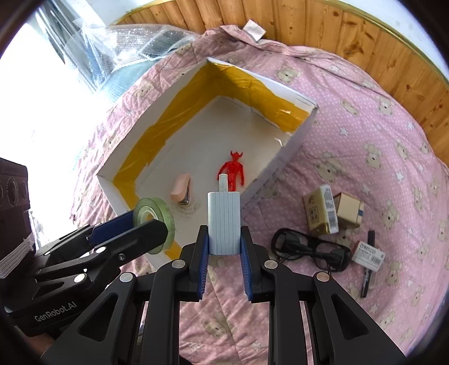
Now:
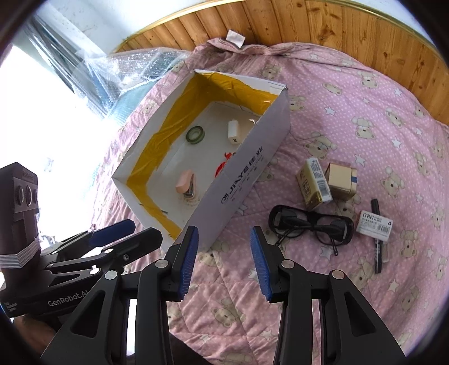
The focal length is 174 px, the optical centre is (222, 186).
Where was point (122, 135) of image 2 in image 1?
[110, 117]
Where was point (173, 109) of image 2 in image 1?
[175, 99]
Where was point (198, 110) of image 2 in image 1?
[202, 103]
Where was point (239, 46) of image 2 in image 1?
[256, 39]
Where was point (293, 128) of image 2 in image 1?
[306, 144]
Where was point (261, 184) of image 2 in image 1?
[266, 201]
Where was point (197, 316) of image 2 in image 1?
[187, 326]
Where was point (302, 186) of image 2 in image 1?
[309, 211]
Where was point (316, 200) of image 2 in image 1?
[323, 230]
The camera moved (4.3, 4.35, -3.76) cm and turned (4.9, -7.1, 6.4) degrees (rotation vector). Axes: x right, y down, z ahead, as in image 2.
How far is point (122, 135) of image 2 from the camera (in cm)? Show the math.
In image 1: (110, 117)
Lens distortion: too large to triangulate
Depth ≈ 53.6 cm
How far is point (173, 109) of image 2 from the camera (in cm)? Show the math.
In image 1: (175, 99)
Lens distortion: too large to triangulate
Depth ≈ 35.1 cm
